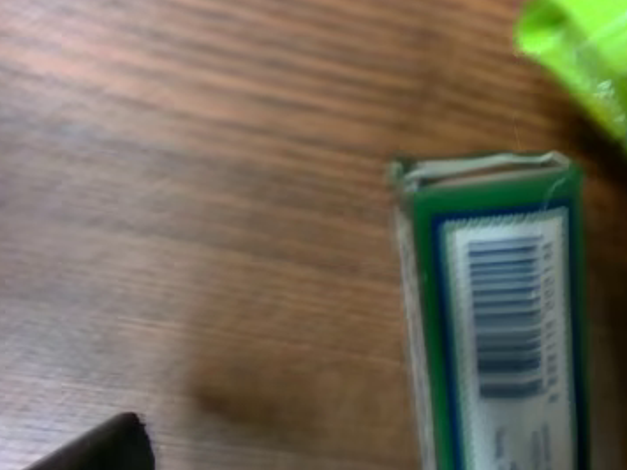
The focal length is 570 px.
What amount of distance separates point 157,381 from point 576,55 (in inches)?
3.74

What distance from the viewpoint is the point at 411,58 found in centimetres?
10.5

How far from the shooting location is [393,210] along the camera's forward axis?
11.0 centimetres

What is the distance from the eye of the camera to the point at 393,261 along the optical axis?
11.2cm

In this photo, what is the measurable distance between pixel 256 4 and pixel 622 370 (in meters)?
0.10

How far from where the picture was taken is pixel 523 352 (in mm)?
77

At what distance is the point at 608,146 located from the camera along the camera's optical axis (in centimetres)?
10.7

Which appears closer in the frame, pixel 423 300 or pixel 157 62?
pixel 423 300

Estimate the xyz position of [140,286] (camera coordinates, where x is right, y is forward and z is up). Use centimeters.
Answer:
(-3.2, 11.4, -1.0)

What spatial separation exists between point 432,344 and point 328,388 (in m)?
0.04

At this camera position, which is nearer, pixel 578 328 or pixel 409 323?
pixel 578 328

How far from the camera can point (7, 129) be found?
108 mm

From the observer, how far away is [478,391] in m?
0.08

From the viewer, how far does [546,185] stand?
7.3cm

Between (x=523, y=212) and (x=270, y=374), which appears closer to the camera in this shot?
(x=523, y=212)

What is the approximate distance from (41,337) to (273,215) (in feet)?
0.16

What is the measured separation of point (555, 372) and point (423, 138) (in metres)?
0.05

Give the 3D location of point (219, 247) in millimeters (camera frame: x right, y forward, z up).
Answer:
(-17, 112, -2)

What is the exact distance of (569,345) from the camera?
0.08 m

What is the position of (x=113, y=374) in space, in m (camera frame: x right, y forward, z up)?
(-0.038, 0.117, -0.027)
